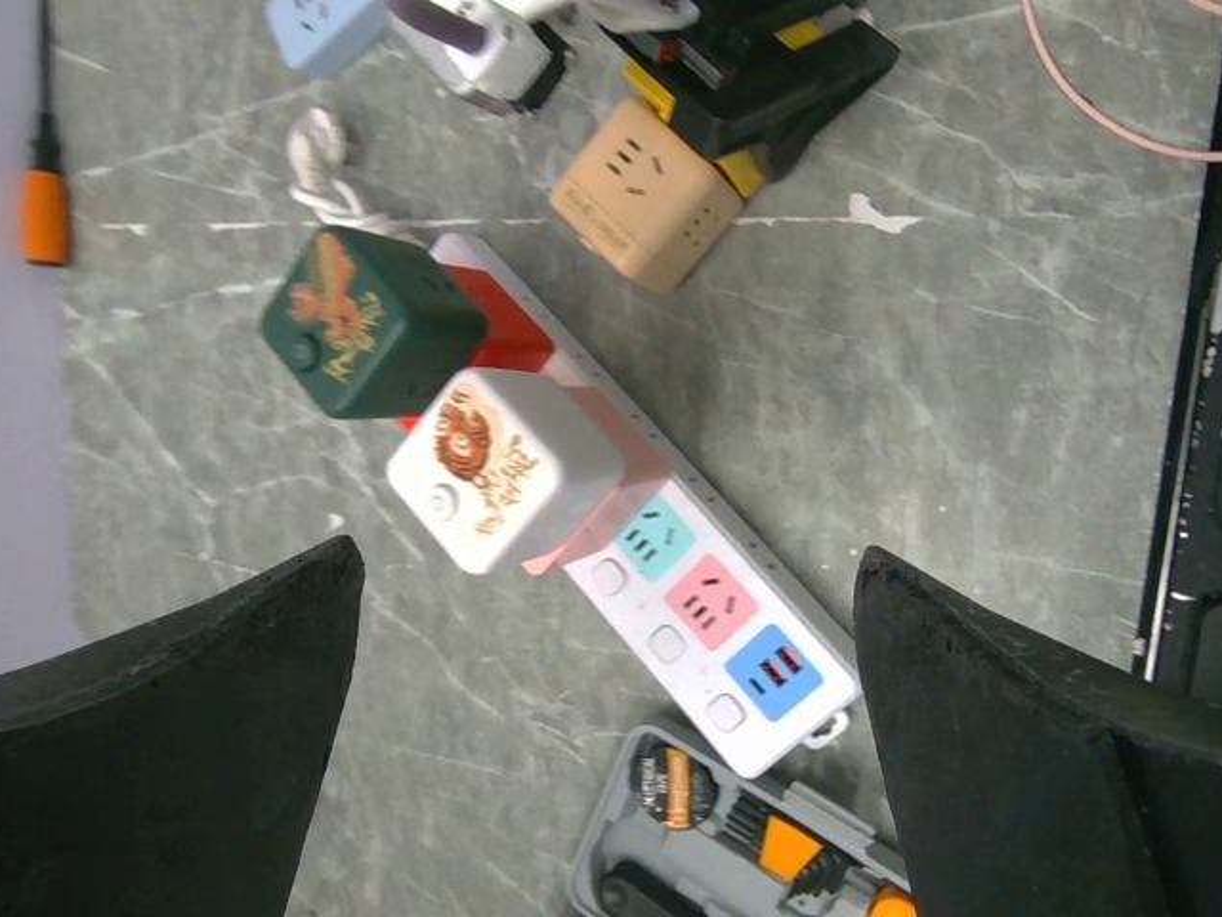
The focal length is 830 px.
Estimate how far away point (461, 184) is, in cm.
44.9
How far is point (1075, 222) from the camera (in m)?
0.330
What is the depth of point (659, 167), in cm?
33.8
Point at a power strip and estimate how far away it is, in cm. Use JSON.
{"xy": [736, 639], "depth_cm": 37.7}
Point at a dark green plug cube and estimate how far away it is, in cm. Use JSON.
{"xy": [371, 323], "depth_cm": 29.8}
